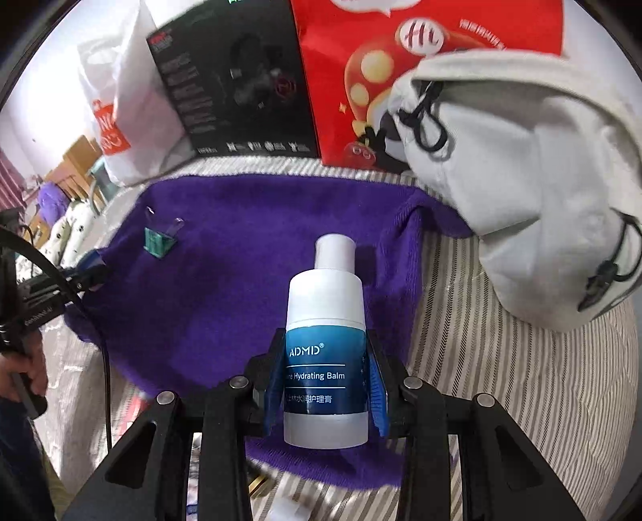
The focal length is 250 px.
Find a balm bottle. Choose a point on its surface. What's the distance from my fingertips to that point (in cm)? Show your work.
Where the fingertips would meet: at (328, 340), depth: about 12.9 cm
Balm bottle: at (326, 393), depth: about 8.3 cm
Ahead = object depth - fingertip depth = 8.3 - 12.9 = -4.6 cm
Right of the fingertips: about -0.1 cm
Down from the fingertips: about 0.8 cm
Distance = sqrt(ahead^2 + right^2 + down^2) = sqrt((-4.6)^2 + (-0.1)^2 + 0.8^2) = 4.7 cm
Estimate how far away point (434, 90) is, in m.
0.102
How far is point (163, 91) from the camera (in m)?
0.215
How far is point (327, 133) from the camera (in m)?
0.226
